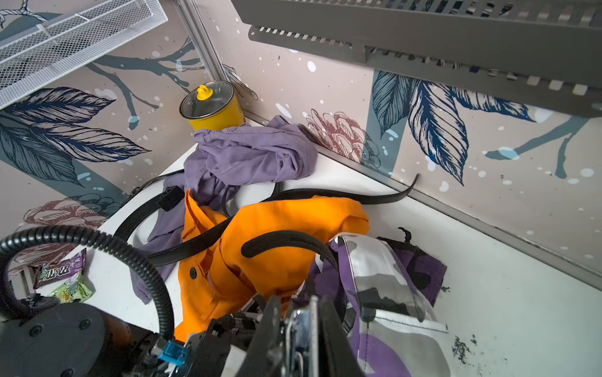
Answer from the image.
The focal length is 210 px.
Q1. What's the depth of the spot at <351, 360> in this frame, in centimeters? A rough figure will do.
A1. Maybe 6 cm.

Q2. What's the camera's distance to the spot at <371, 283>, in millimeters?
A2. Roughly 225 mm.

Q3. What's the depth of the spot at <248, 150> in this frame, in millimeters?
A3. Looks like 528 mm.

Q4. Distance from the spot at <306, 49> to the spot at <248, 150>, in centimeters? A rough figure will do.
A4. ~30 cm

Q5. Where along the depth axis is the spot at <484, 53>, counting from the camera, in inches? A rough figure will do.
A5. I'd say 6 in.

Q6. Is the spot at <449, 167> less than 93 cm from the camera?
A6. yes

